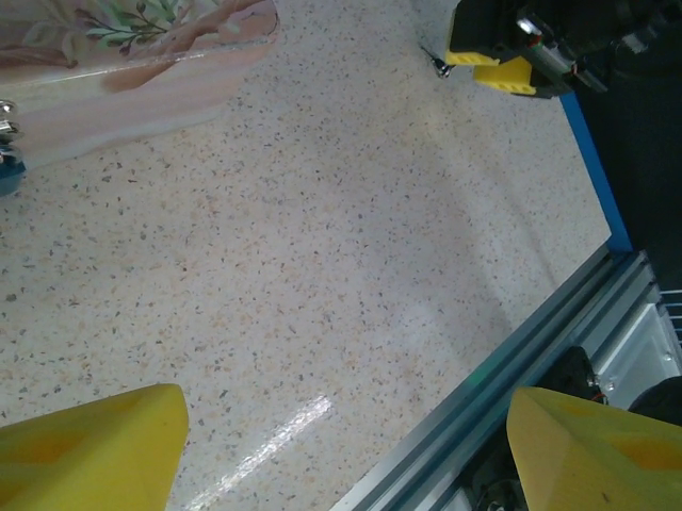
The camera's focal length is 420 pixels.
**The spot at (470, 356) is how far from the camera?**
Close to 33.7 cm.

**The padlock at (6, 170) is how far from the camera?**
Close to 16.0 cm.

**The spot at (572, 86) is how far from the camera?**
Close to 29.0 cm.

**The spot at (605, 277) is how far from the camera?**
Close to 48.9 cm.

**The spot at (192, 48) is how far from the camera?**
Close to 16.1 cm.

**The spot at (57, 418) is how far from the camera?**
Close to 7.3 cm.

